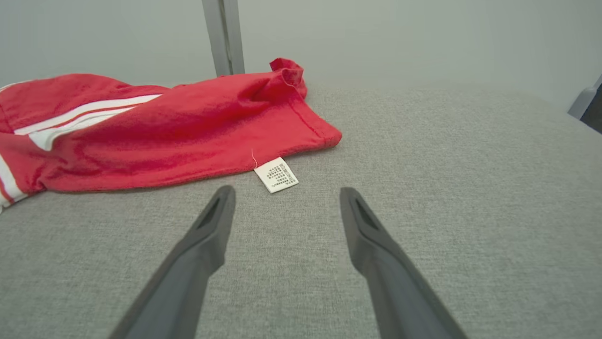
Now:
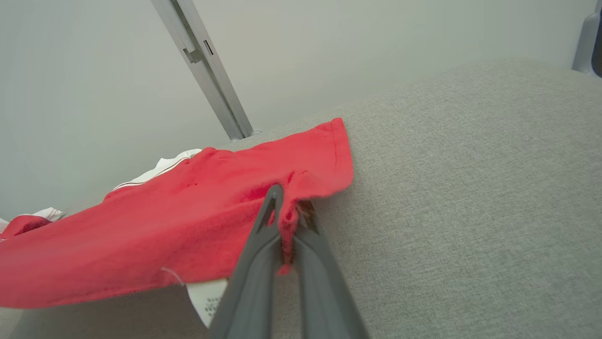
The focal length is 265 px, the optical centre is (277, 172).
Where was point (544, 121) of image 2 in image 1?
[556, 152]
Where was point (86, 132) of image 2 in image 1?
[57, 20]
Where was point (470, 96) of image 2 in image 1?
[488, 109]
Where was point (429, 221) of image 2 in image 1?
[434, 209]
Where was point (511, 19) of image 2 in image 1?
[524, 64]
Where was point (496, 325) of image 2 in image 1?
[490, 330]
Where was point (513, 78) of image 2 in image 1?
[528, 107]
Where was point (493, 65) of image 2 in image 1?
[511, 91]
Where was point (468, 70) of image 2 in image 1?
[487, 88]
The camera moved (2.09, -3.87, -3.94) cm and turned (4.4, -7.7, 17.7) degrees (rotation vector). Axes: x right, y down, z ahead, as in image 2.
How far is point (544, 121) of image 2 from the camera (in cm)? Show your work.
Match in image 1: (556, 152)
Lens distortion: too large to triangulate
Estimated depth ~ 25.3 cm
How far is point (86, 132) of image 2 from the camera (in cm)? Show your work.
Match in image 1: (57, 20)
Lens distortion: too large to triangulate
Estimated depth ~ 74.0 cm
